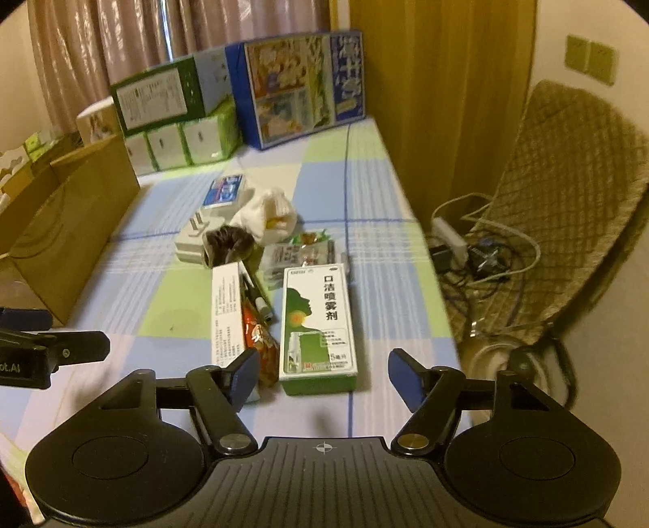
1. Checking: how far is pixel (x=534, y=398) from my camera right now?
6.6 cm
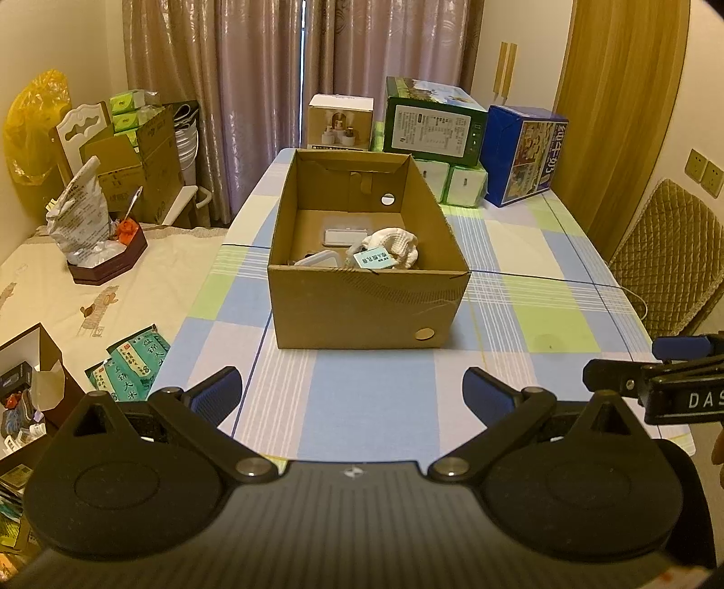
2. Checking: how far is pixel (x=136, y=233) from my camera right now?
92.2 cm
